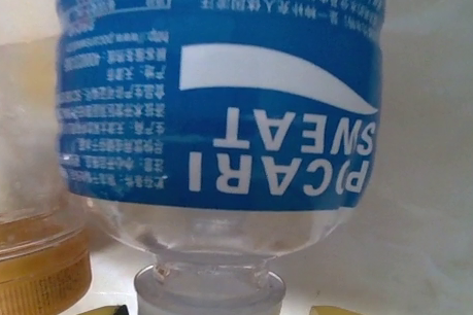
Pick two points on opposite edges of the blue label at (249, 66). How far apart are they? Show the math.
Physical span ~ 5.3 cm
Opposite edges: (59, 66), (380, 66)
Span in the image = 380 - 59 = 321 px
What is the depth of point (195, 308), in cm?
7.5
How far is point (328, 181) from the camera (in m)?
0.06
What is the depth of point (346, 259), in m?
0.12
